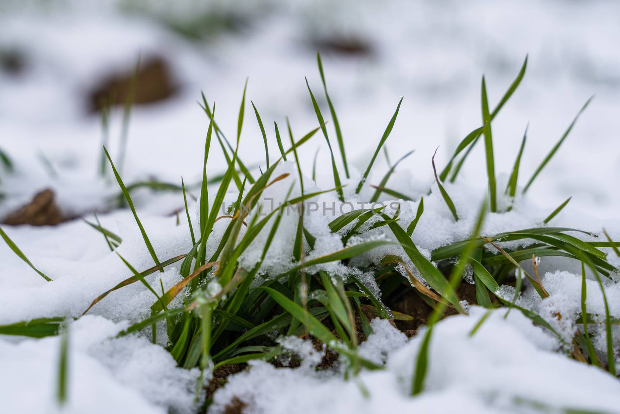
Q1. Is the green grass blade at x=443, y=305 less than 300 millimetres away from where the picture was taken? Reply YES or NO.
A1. YES

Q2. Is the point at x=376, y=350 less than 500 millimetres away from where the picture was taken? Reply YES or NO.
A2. YES

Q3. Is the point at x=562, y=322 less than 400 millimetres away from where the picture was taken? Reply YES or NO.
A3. YES

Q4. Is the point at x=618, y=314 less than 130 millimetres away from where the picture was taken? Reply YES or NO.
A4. NO

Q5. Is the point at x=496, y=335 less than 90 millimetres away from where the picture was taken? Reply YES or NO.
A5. NO

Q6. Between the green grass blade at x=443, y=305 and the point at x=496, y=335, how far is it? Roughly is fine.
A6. 1 inch

